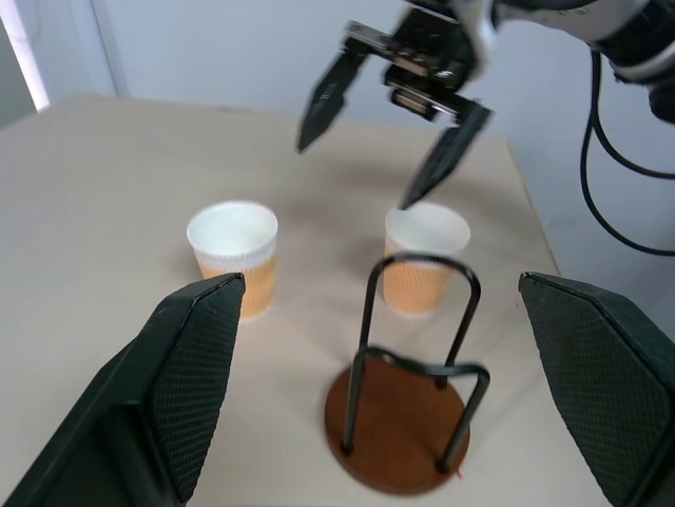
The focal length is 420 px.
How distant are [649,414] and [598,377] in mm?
12

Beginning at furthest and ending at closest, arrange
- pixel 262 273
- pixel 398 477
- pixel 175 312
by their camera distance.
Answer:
1. pixel 262 273
2. pixel 398 477
3. pixel 175 312

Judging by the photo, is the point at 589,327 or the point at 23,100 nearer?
the point at 589,327

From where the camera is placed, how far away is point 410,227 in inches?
14.22

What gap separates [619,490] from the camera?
67 mm

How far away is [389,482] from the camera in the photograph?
0.860 ft

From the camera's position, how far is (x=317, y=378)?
1.072 ft

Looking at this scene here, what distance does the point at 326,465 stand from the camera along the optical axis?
27.7cm

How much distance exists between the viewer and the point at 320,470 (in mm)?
274

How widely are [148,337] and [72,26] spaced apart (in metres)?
0.93

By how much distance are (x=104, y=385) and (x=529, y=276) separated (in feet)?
0.30

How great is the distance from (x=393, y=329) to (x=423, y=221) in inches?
3.90

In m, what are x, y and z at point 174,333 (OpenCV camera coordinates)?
(-0.027, 0.013, 0.068)

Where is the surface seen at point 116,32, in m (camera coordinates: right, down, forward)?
(-0.411, -0.415, 0.757)

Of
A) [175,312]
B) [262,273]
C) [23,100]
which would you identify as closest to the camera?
[175,312]

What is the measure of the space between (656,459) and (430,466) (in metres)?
0.24

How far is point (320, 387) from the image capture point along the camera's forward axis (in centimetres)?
32.1

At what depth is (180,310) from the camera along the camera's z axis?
7.3 cm

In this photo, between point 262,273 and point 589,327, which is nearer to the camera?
point 589,327

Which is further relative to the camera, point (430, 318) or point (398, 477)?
point (430, 318)

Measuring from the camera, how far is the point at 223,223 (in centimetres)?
35.5

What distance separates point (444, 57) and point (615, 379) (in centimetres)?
23.0

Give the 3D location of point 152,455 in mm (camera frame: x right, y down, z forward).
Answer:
(-28, 30, 61)
